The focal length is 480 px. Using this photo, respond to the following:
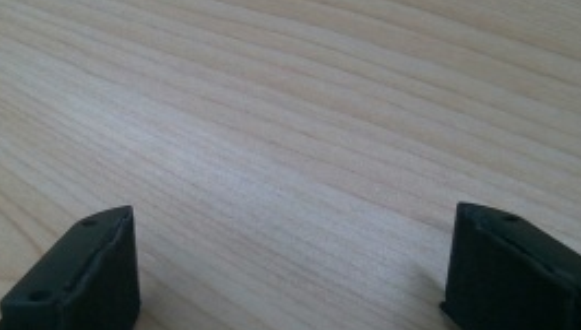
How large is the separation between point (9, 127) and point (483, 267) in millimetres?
122

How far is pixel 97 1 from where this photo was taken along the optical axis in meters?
0.157

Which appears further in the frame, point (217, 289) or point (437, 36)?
point (437, 36)

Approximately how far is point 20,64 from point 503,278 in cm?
14.0

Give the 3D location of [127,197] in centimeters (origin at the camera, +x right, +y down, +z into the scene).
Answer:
(-4.1, 0.8, 11.6)

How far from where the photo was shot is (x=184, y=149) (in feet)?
0.412

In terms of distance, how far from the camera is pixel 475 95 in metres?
0.142

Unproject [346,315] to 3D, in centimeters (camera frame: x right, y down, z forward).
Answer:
(1.2, 3.3, 10.3)

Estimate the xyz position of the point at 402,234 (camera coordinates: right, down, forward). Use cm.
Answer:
(2.7, 1.7, 11.5)

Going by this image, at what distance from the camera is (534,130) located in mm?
136

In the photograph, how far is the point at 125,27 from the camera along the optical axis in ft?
0.494

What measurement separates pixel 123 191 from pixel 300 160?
46 millimetres

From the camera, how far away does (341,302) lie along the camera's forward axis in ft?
0.344

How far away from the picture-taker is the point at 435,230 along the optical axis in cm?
11.6

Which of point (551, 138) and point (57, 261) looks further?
point (551, 138)

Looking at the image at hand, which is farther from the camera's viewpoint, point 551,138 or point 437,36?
point 437,36

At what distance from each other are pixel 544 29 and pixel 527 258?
4.53 inches

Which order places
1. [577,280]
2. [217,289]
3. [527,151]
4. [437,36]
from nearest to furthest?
[577,280], [217,289], [527,151], [437,36]

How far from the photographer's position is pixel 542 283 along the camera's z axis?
0.067 m

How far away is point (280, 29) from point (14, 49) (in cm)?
8.3

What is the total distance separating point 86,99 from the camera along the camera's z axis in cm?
13.3

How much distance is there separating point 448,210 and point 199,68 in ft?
0.264

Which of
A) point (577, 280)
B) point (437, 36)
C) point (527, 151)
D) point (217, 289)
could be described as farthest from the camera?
point (437, 36)
